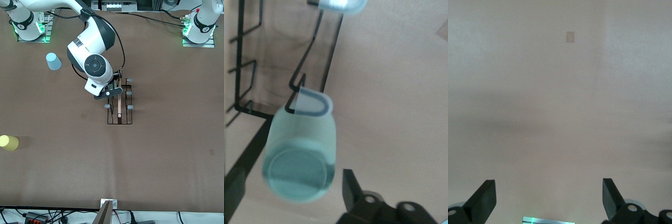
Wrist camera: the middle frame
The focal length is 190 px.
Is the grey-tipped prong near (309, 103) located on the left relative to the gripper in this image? No
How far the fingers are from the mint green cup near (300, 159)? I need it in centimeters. About 4.5 cm straight-line.
